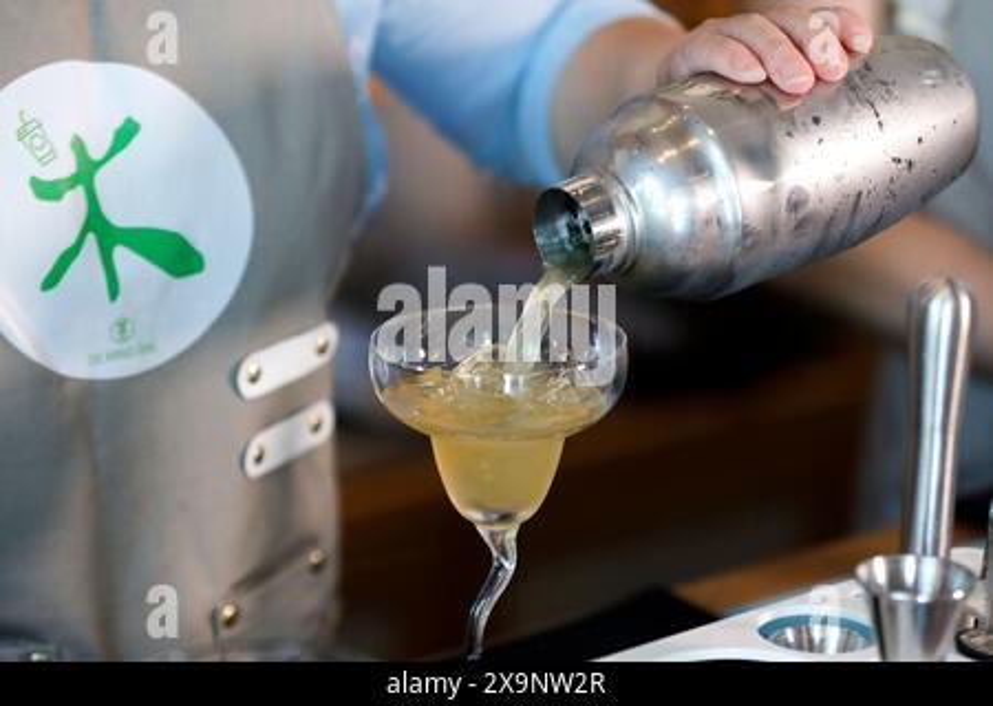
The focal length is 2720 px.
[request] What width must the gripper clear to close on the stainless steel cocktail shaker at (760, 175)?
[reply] 8.5 cm
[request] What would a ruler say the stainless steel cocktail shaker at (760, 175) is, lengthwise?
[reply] 20.1 cm
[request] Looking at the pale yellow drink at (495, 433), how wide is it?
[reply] 8.8 cm
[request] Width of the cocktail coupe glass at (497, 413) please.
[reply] 9.7 cm
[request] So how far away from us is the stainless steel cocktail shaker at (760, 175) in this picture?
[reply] 117.6 cm
